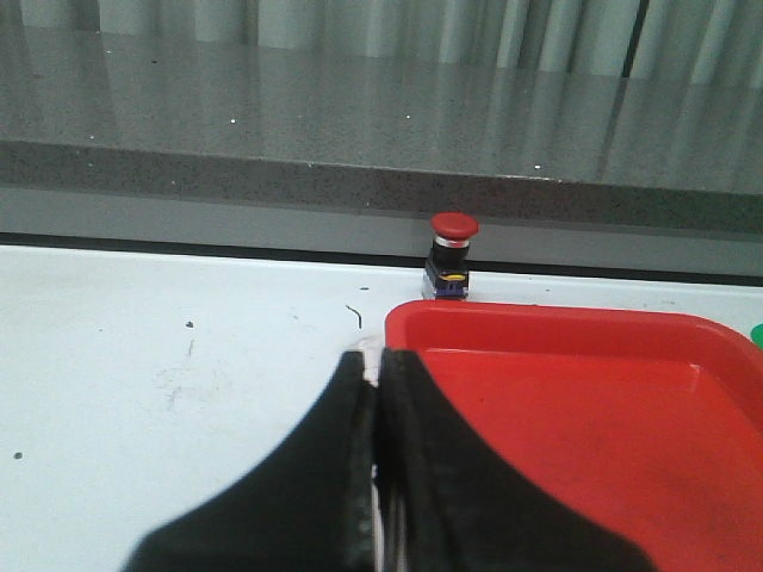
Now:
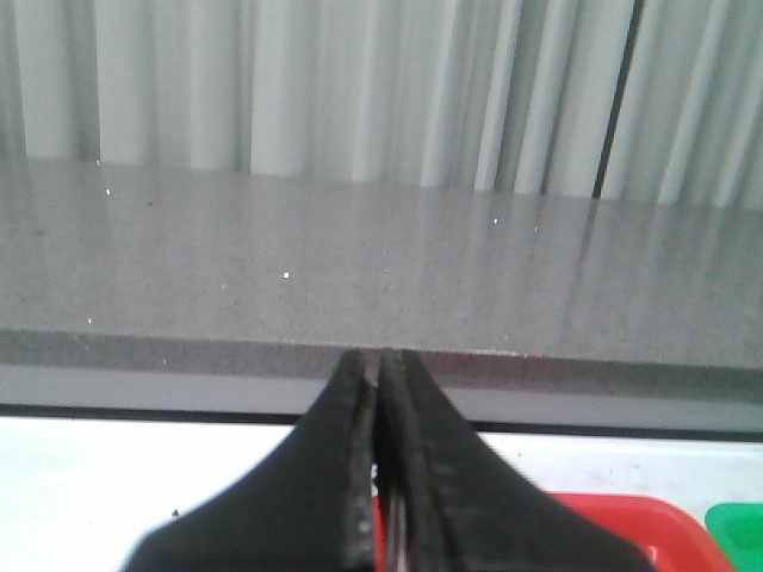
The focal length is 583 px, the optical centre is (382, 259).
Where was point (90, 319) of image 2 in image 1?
[92, 136]
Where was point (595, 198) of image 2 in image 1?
[624, 77]
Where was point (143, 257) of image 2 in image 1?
[147, 98]
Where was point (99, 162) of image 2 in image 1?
[99, 32]
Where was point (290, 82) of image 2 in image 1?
out of view
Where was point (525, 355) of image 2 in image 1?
[558, 181]
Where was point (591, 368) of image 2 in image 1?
[629, 197]
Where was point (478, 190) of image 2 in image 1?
[500, 67]
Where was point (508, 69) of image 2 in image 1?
out of view
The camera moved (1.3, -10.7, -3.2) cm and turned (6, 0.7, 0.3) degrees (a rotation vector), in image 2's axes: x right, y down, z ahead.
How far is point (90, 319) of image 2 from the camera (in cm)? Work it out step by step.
In image 1: (92, 136)
Lens distortion: small
With the camera's turn undone = (92, 136) rotated by (-6, -0.7, -0.3) degrees = (87, 200)
Parallax in y = 200 - 319 = -119 px
Pixels from centre = 200 - 259 = -59 px
Depth = (focal length * move down - pixels from centre * move ahead) / parallax = (583 * (-10.7) - (-59) * (-3.2)) / (-119) = (-6238.1 - 188.8) / (-119) = -6426.9 / (-119) = 54.0 cm
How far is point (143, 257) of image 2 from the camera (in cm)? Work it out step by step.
In image 1: (147, 98)
Lens distortion: small
With the camera's turn undone = (147, 98) rotated by (-6, -0.7, -0.3) degrees = (143, 163)
Parallax in y = 163 - 257 = -94 px
Pixels from centre = 163 - 259 = -96 px
Depth = (focal length * move down - pixels from centre * move ahead) / parallax = (583 * (-10.7) - (-96) * (-3.2)) / (-94) = (-6238.1 - 307.2) / (-94) = -6545.3 / (-94) = 69.6 cm
